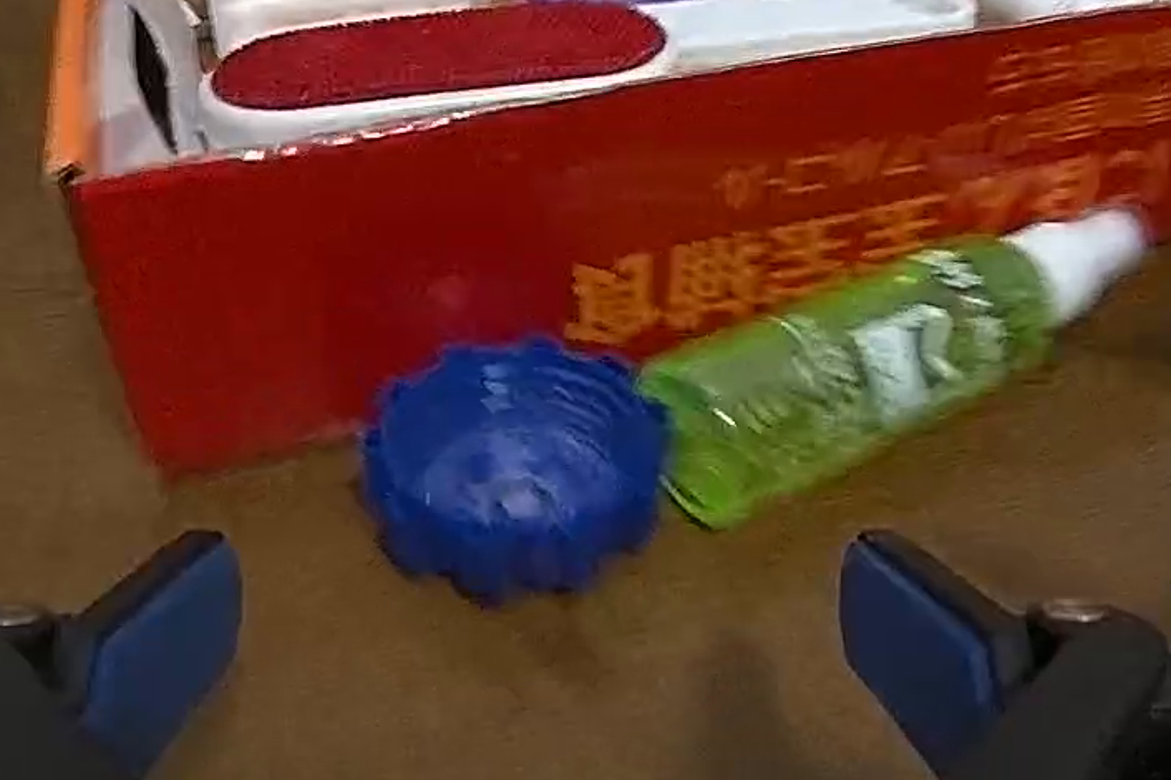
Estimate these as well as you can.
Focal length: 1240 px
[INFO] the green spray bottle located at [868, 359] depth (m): 0.220
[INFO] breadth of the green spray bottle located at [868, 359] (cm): 3.2
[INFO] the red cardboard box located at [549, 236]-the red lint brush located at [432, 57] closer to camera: red cardboard box
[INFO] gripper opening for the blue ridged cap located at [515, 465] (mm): 54
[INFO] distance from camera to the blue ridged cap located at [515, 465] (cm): 20.9
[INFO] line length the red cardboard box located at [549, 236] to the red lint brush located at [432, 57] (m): 0.117
